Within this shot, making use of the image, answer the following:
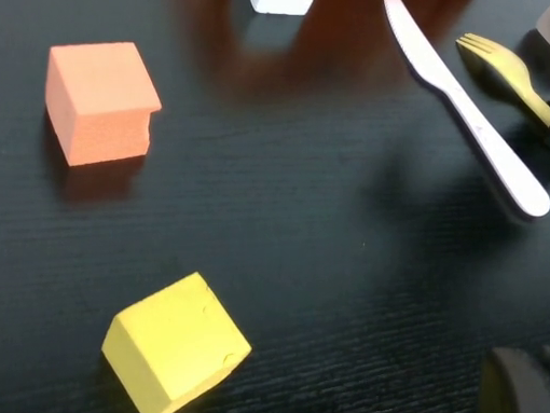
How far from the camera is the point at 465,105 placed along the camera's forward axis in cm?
42.0

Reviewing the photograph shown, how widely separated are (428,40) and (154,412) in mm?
323

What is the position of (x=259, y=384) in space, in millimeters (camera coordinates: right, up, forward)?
(-7, -75, 270)

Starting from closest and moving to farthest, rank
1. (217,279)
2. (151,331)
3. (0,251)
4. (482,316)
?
(151,331), (0,251), (217,279), (482,316)

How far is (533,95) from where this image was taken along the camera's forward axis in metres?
0.45

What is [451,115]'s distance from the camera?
41.4 centimetres

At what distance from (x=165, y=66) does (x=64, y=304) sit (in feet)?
0.48

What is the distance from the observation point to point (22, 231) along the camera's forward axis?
0.27 meters

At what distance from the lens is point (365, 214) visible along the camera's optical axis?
13.51 inches

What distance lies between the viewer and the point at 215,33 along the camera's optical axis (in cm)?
37.9

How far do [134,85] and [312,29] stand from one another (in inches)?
6.39

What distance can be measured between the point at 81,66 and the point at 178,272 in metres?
0.10

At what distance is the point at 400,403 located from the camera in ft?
0.95

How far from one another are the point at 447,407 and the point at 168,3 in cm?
26.3

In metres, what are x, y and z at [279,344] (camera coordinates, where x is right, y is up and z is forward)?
(0.002, -0.061, 0.284)

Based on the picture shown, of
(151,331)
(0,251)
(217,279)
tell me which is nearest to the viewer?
(151,331)

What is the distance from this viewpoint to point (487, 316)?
33.4cm

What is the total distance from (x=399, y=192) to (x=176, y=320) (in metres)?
0.17

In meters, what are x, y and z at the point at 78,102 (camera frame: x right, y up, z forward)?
(-0.081, 0.042, 0.271)

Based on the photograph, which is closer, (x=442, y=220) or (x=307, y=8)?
(x=442, y=220)

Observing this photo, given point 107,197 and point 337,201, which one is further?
point 337,201

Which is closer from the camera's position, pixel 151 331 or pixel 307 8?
pixel 151 331

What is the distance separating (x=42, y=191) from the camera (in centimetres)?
28.5
